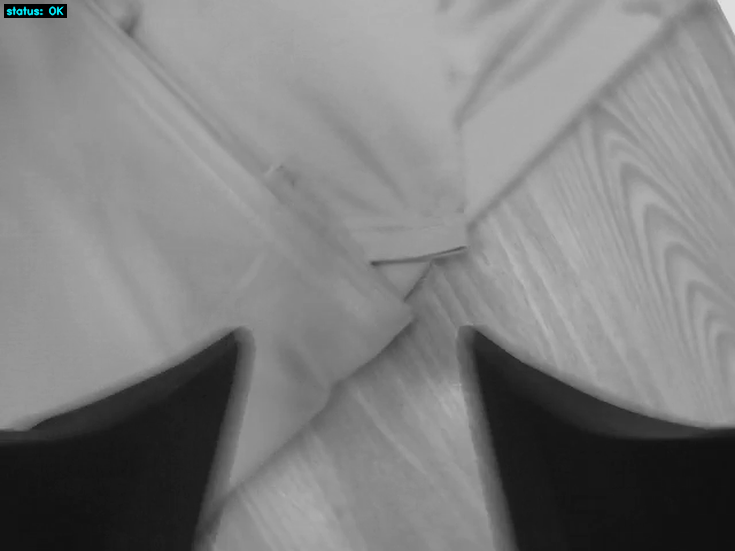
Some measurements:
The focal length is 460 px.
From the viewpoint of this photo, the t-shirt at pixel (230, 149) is 190mm away.
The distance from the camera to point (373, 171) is 194mm.
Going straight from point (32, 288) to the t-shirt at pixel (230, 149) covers 118mm.
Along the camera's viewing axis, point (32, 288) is 211mm out.
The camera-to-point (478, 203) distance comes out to 195mm.
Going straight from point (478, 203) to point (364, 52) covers 80mm.
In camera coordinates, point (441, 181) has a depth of 191mm.
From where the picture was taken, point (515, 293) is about 205mm away.
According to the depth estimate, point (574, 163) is 202mm from the camera.
